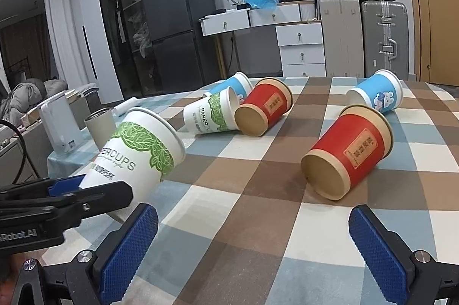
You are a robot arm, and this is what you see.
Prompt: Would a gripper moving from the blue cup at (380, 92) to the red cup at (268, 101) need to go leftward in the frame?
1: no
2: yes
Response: 2

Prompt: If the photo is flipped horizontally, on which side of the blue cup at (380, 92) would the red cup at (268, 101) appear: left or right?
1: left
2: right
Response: 2

